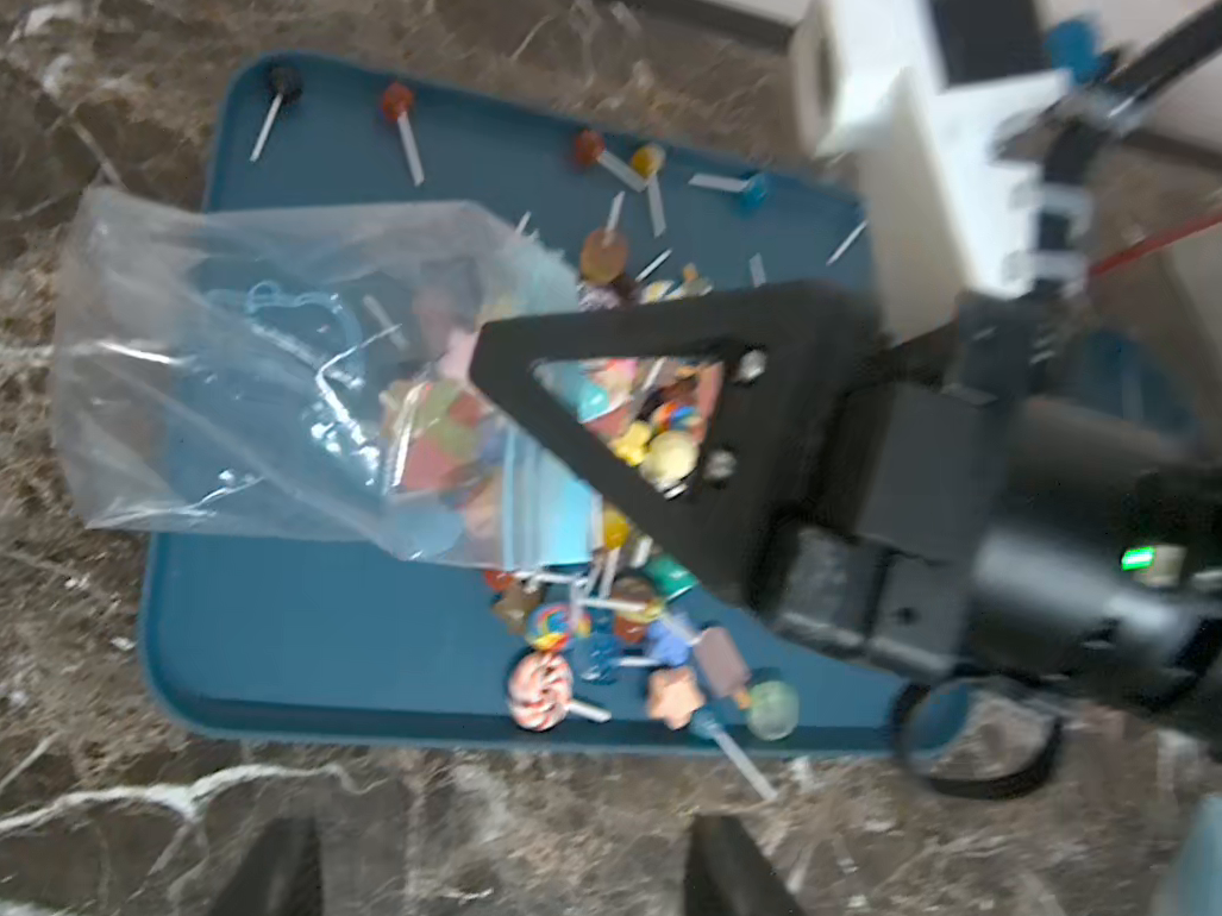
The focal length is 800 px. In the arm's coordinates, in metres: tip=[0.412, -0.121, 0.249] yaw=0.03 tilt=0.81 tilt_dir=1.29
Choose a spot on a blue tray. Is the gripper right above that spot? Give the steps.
Blue tray: at (293, 639)
Where the gripper would land: (320, 730)
Offset right in the picture ≈ -0.011 m
Offset up in the picture ≈ 0.031 m
Picture right, in the arm's axes = (cos(yaw), sin(yaw)) = (cos(0.03), sin(0.03)) = (1.000, 0.030)
Picture up, in the arm's axes = (-sin(yaw), cos(yaw)) = (-0.030, 1.000)
Move = offset right · picture right + offset up · picture up = -0.011 · (1.000, 0.030) + 0.031 · (-0.030, 1.000) = (-0.012, 0.031) m
Goal = tip + move = (0.412, -0.121) + (-0.012, 0.031) = (0.400, -0.090) m
Length of the move = √((-0.012)² + 0.031²) = 0.033 m
Lined up (within 0.02 m)? 0.033 ≥ 0.02, so no
